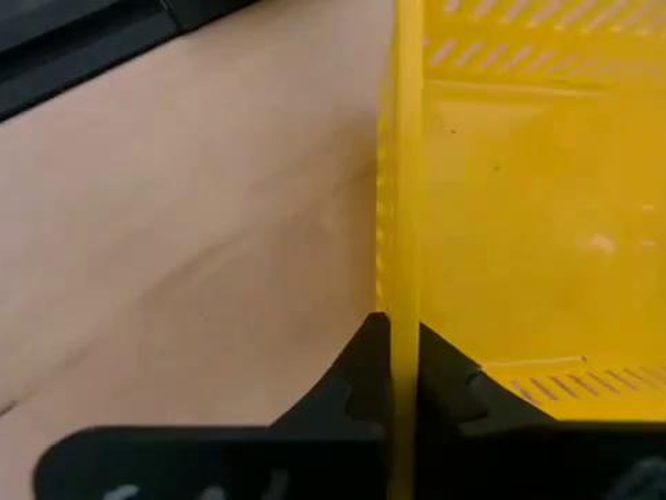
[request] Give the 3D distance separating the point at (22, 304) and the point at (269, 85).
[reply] roughly 8.3 centimeters
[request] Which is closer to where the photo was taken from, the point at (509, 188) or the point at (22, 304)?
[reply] the point at (22, 304)
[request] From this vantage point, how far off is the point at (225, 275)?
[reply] roughly 12.0 centimeters
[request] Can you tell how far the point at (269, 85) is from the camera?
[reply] roughly 12.7 centimeters
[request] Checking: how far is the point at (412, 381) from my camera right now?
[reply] roughly 7.7 centimeters
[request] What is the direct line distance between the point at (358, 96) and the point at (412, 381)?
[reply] roughly 9.1 centimeters
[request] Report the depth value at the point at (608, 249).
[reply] roughly 13.5 centimeters
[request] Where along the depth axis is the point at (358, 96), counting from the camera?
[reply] roughly 13.6 centimeters
